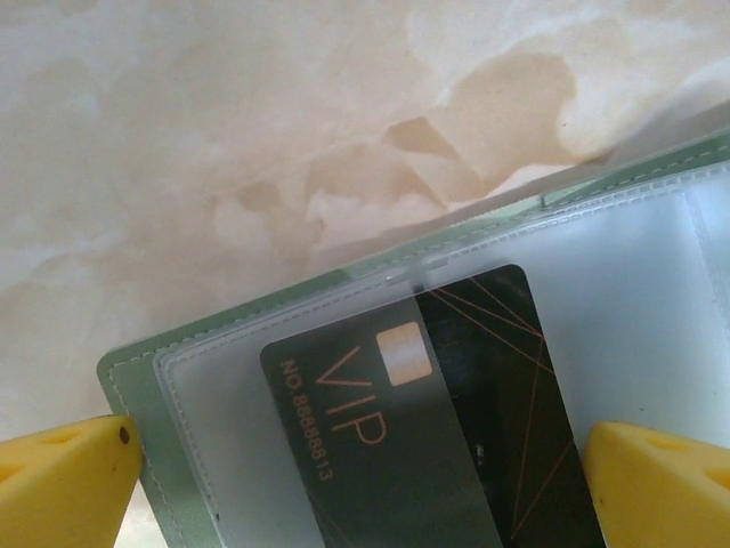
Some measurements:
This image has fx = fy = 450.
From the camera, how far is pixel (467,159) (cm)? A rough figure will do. Roughly 10 centimeters from the viewpoint.
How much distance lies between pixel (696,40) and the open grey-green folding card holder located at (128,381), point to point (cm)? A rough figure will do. I get 14 centimeters.
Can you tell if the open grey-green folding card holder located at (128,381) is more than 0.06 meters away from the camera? yes
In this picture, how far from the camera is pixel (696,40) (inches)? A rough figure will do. Roughly 4 inches from the viewpoint.
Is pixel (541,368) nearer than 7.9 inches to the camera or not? yes
